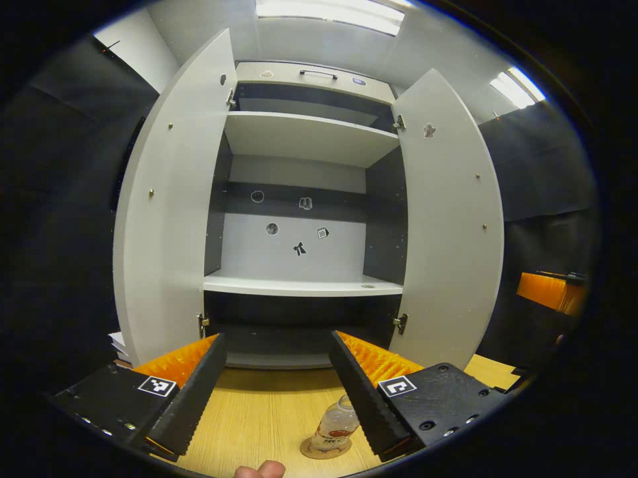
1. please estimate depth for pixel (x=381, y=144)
Around 527 millimetres.
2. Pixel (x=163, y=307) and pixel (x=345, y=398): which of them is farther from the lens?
Pixel (x=345, y=398) is the more distant one.
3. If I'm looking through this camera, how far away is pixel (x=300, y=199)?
I'd say 658 millimetres.
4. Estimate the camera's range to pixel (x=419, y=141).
About 411 millimetres.
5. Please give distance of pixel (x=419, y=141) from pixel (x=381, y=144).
137 millimetres or so.
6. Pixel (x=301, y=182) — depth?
That's 661 millimetres.
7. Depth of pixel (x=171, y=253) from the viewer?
Its depth is about 210 millimetres.
